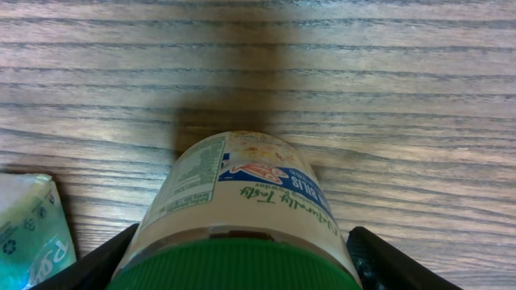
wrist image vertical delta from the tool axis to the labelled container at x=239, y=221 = up by 0.030 meters
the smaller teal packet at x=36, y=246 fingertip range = 0.085 meters
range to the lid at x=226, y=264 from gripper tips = 0.044 meters
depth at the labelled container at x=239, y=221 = 0.060 meters
